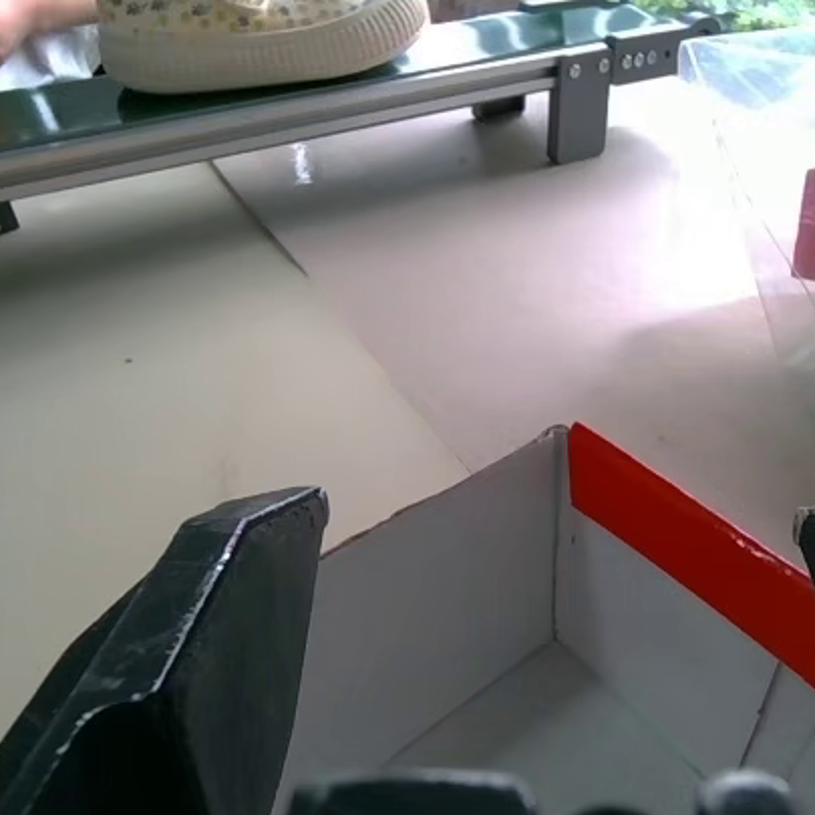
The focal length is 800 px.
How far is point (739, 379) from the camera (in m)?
0.346
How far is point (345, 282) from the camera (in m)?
0.396
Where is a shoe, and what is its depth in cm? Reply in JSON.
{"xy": [159, 45], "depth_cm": 37.6}
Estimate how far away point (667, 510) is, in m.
0.184
